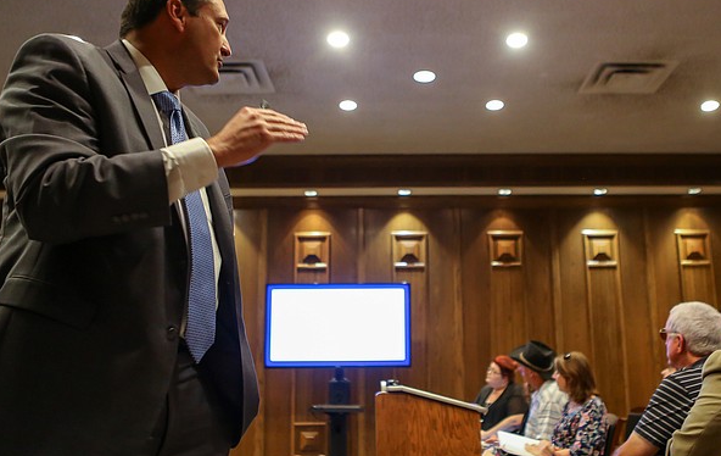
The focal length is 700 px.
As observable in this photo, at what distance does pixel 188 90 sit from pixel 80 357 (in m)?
4.55

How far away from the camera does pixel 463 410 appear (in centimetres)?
305

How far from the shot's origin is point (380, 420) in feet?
10.2

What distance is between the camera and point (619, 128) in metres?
5.93

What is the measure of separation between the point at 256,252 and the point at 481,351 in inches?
93.0

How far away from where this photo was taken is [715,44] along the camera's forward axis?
4464mm

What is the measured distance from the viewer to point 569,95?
17.2ft

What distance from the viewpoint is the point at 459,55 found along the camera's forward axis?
4.64 m

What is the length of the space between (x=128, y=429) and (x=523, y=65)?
14.3ft

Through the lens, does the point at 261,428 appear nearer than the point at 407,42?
No

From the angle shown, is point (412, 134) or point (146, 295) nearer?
point (146, 295)

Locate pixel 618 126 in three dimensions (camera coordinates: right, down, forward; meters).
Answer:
(2.16, -0.85, 5.86)

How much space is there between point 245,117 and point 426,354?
577cm

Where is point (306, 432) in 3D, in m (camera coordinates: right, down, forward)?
(-0.50, 1.88, 6.44)

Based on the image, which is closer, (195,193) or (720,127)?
(195,193)

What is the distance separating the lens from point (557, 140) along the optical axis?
20.5 feet

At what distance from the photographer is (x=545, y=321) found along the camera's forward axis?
265 inches

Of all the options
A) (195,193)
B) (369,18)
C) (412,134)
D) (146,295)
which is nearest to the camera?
(146,295)

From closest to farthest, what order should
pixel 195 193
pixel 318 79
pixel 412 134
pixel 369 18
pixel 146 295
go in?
1. pixel 146 295
2. pixel 195 193
3. pixel 369 18
4. pixel 318 79
5. pixel 412 134

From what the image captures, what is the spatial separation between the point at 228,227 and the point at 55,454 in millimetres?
470

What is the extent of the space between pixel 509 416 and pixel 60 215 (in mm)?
4318

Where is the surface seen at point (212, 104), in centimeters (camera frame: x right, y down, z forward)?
(-112, -94, 543)

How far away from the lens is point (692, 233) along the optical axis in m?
6.87
